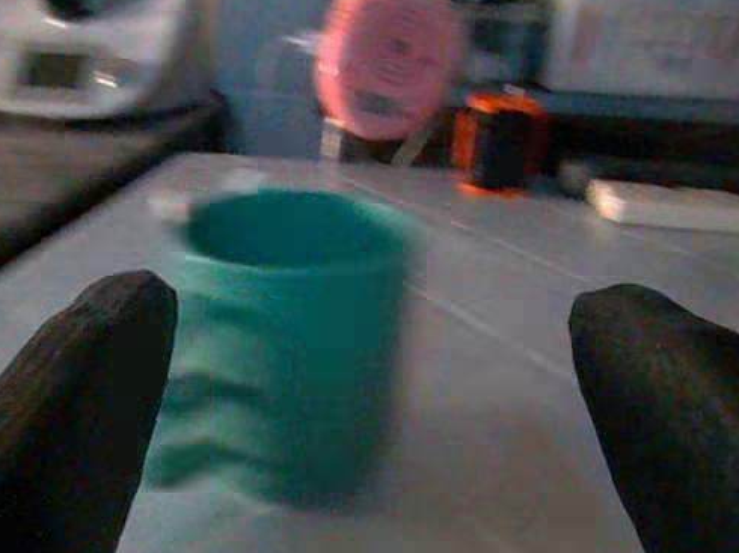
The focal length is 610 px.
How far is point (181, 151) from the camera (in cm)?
80.1
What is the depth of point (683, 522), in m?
0.071
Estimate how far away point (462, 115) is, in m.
0.582
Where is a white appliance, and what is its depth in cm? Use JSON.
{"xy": [86, 27], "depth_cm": 76.8}
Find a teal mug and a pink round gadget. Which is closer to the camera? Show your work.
Teal mug: at (287, 276), depth ≈ 16.3 cm
Pink round gadget: at (391, 38), depth ≈ 56.8 cm
Depths: 16.3 < 56.8
Closer to the camera: teal mug
